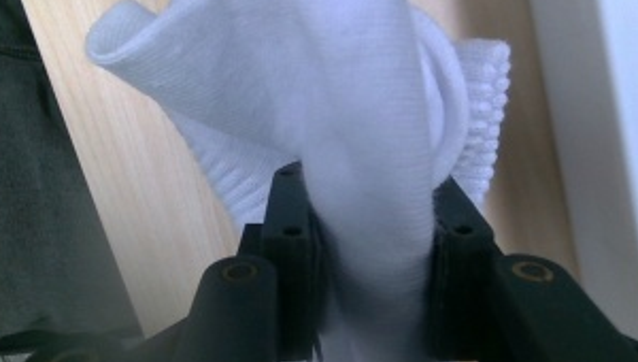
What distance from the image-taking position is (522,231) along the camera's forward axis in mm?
203

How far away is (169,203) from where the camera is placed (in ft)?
0.721

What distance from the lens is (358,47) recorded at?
8.2 cm

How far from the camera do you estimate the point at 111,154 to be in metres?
0.218

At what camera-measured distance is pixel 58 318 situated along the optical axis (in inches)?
12.85

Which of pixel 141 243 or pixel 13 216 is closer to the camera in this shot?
pixel 141 243

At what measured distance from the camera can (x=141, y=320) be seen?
0.235 m

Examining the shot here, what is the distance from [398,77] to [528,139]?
137 mm

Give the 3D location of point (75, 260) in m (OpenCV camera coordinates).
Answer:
(-0.157, 0.051, 0.297)

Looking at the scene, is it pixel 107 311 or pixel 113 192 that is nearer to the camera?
pixel 113 192

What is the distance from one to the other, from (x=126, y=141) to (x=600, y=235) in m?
0.206

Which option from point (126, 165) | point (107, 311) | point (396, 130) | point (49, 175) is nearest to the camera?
point (396, 130)

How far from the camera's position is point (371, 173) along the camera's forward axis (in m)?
0.084

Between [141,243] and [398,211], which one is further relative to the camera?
[141,243]

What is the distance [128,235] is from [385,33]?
7.33 inches

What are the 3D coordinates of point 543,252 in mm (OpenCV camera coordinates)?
(98, 31, 203)

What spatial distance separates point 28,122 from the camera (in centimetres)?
29.0

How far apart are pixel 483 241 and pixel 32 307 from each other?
1.107 ft

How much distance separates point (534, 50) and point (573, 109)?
0.102 feet

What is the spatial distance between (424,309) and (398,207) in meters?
0.021

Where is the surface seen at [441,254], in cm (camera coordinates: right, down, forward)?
(2.1, 1.3, 8.1)

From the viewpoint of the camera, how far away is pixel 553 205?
200 mm

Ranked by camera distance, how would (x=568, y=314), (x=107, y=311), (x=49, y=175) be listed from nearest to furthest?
(x=568, y=314), (x=49, y=175), (x=107, y=311)
